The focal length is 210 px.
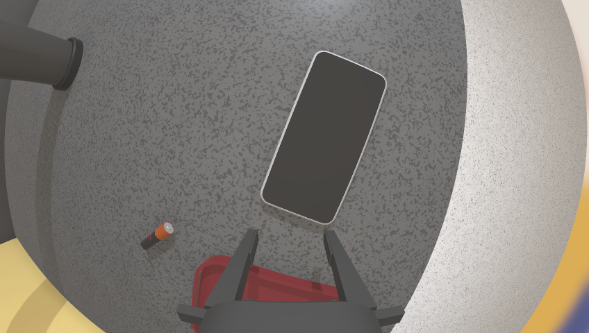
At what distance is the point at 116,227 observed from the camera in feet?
0.66

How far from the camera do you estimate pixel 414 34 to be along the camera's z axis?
0.546ft

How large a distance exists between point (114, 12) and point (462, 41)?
462mm

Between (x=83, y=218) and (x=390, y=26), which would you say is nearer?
(x=390, y=26)

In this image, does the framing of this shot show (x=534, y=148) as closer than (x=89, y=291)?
No

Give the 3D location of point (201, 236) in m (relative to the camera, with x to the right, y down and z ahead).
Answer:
(-0.096, 0.072, 0.196)

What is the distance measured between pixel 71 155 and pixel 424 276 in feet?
5.88

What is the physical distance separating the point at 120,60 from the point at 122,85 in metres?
0.04

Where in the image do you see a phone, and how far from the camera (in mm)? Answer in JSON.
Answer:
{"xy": [324, 138], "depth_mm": 174}

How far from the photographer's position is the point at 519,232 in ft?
3.70

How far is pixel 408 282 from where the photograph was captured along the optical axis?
0.640 feet

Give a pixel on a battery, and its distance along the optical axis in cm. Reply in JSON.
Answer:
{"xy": [157, 236], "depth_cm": 18.3}

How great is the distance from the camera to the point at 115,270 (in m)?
0.21

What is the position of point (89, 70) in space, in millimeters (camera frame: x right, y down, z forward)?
(-291, -137, 180)

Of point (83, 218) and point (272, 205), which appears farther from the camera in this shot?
point (83, 218)

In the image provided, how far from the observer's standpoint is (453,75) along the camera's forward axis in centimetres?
16.9

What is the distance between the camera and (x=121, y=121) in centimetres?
18.6

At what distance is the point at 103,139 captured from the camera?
0.19 metres

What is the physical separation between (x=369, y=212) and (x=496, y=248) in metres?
2.03
